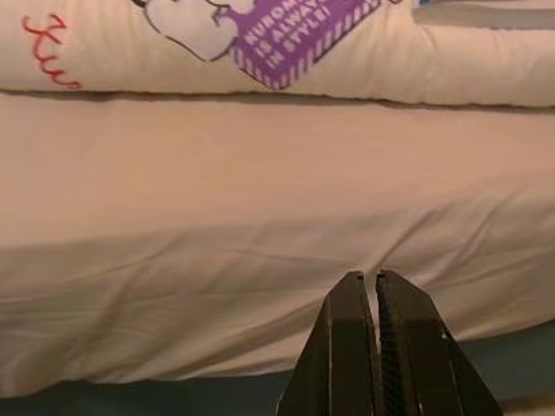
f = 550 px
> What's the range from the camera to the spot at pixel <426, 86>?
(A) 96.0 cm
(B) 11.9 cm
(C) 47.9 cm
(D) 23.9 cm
(C)
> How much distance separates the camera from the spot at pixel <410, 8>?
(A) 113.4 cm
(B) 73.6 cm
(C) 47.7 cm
(C)
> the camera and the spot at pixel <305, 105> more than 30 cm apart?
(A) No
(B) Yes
(B)
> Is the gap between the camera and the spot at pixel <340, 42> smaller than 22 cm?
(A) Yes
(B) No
(B)
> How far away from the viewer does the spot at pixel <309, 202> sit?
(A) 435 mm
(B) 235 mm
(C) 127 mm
(A)
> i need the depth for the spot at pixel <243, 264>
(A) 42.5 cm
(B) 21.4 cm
(A)
